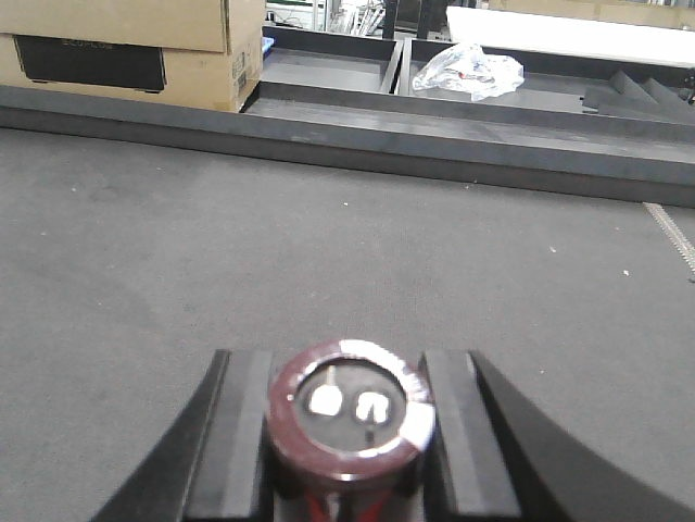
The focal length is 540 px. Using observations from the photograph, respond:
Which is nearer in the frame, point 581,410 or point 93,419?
point 93,419

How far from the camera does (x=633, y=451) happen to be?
0.50m

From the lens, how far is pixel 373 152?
906 mm

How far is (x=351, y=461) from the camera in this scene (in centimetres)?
8.4

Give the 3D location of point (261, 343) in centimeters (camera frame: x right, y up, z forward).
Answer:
(-9.2, -10.9, 58.1)

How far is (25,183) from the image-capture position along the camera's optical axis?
32.09 inches

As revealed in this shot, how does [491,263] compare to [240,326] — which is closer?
[240,326]

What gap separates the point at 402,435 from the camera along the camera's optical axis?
3.42 inches

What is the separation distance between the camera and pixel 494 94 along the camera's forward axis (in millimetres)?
1503

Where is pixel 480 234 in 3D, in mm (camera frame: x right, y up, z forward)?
(198, 12, 790)

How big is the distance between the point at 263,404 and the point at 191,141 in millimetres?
889

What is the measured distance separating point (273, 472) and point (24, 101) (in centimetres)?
98.9

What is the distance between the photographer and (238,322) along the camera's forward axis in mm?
604

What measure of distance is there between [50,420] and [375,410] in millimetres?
492

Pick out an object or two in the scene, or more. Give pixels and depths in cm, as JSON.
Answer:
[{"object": "smaller dark red cylinder", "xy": [350, 408], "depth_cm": 9.0}, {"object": "crumpled plastic bag", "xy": [467, 67], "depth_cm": 153.3}]

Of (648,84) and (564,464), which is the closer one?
(564,464)

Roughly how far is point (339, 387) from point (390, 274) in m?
0.61

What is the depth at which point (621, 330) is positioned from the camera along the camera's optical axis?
2.099ft
